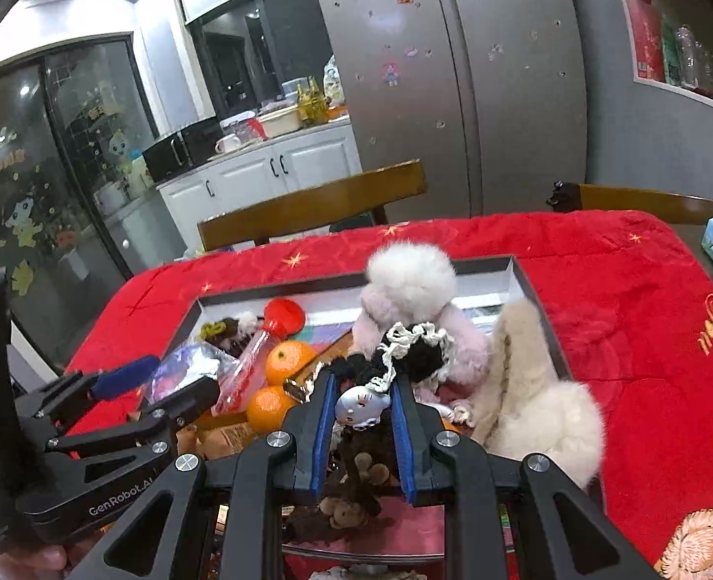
The spot at (347, 511) is at a depth of 0.12 m.
A string stretched from the spot at (578, 233) to the spot at (422, 199) would measure 0.86 m.
The spot at (347, 511) and the spot at (477, 363) sit about 0.10 m from each other.
With the spot at (477, 363) set to zero depth, the spot at (422, 199) sits at 0.95 m.
